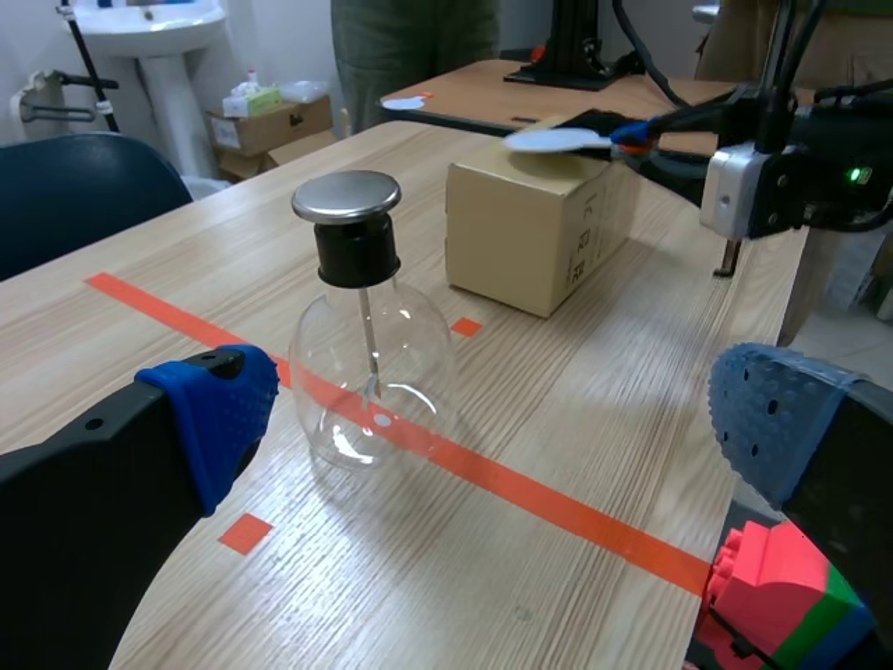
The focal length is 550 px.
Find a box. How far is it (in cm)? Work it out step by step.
Location: (535, 219)
Edges: (519, 307), (548, 155)
Size in the image = sqrt((548 - 519)^2 + (307 - 155)^2) = 155 px
True size: about 11.7 cm
Depth = focal length * true size / size in the image = 550 * 11.7 / 155 = 41.5 cm
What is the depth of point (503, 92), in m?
0.960
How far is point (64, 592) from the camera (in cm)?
6.6
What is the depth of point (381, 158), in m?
0.715
